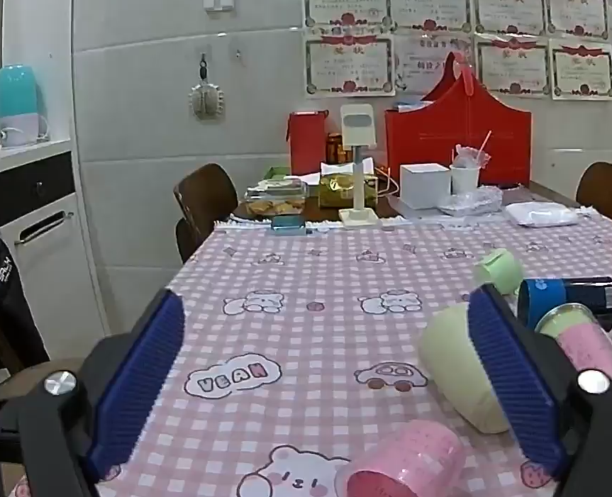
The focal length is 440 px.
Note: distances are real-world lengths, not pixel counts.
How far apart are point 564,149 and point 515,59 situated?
0.365 meters

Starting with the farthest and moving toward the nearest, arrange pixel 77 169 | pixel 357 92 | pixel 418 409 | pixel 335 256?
pixel 77 169 → pixel 357 92 → pixel 335 256 → pixel 418 409

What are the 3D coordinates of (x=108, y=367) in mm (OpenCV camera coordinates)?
(-42, 27, 85)

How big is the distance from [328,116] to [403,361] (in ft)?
3.333

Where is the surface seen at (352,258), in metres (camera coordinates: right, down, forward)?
(0.074, 0.017, 0.710)

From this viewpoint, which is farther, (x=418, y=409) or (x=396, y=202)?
(x=396, y=202)

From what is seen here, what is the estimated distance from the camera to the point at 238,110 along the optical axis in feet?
4.359

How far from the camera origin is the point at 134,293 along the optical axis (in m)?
1.587

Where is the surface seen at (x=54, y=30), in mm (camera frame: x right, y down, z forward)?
(-915, -732, 1230)

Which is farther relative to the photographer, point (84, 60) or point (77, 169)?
point (77, 169)

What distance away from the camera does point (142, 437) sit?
1.100 ft

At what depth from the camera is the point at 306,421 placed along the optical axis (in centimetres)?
36.2

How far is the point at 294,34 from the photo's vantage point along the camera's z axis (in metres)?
1.235

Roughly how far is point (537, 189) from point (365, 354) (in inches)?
34.60

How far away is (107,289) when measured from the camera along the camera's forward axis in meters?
1.593

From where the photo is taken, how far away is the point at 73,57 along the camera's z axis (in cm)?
128.8

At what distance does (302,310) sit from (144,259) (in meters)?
1.141

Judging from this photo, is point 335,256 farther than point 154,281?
No

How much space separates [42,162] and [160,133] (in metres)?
0.422

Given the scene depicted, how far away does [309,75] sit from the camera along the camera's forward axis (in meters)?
1.277

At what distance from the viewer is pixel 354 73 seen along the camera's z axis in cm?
126.7

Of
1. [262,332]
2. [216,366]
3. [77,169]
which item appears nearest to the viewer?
[216,366]

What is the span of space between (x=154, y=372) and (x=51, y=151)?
4.809ft
